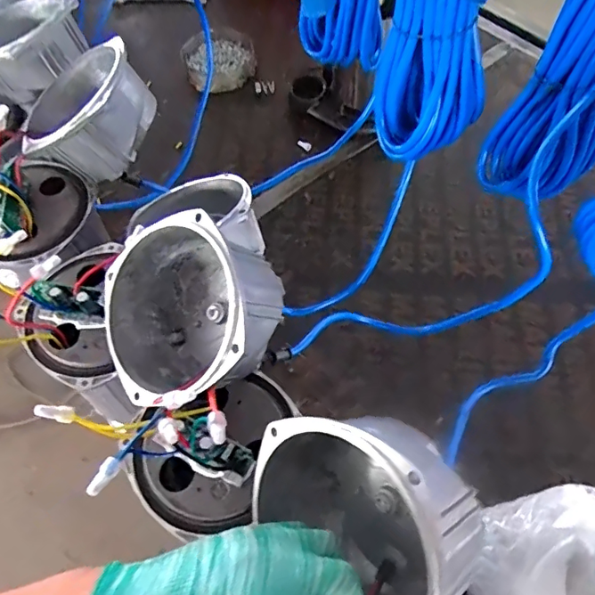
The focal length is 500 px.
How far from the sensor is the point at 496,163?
1.475 feet

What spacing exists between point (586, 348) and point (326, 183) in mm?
463

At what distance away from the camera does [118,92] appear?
1.537 feet

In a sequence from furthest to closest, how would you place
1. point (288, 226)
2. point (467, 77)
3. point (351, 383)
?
point (288, 226) > point (351, 383) > point (467, 77)

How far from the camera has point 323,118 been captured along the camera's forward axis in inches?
35.15

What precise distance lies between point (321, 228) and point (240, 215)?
0.330m

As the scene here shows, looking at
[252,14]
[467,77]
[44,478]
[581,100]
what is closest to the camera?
[581,100]

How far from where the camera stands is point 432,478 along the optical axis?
27.6 centimetres

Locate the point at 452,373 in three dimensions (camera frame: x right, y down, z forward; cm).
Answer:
(21.0, 10.4, 68.0)

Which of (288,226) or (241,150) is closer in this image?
(288,226)

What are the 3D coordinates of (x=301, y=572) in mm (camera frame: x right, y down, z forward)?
(2, 144, 262)

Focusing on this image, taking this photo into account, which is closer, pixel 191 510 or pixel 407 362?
pixel 191 510

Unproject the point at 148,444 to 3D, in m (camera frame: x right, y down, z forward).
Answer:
(-0.117, 0.115, 0.391)

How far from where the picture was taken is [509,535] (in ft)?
1.670

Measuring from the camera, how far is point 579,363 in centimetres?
66.6

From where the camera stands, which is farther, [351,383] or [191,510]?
[351,383]

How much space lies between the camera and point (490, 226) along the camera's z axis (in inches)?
31.88

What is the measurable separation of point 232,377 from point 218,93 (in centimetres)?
70.3

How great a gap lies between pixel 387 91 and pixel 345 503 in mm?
341

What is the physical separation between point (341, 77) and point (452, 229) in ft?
1.073

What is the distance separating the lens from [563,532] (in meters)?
0.465

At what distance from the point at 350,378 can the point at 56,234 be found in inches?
15.38

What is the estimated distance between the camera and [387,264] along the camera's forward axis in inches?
29.56
